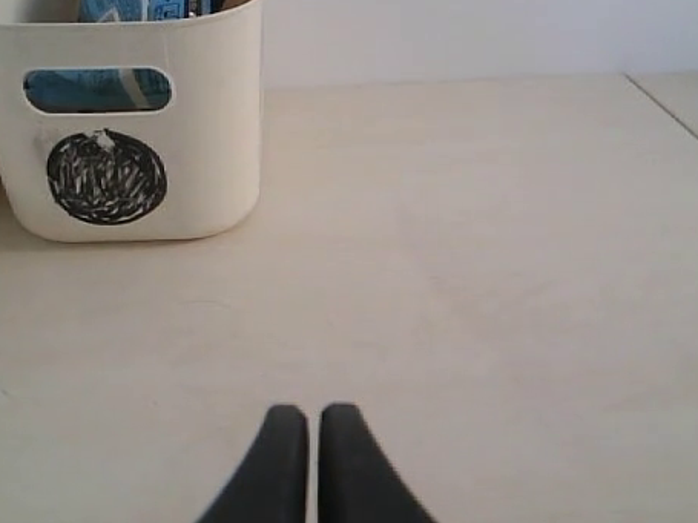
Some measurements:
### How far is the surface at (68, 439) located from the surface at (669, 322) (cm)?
31.4

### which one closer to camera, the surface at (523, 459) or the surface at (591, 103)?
surface at (523, 459)

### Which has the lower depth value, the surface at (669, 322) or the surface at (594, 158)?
surface at (669, 322)

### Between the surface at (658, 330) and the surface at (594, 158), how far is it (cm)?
19.6

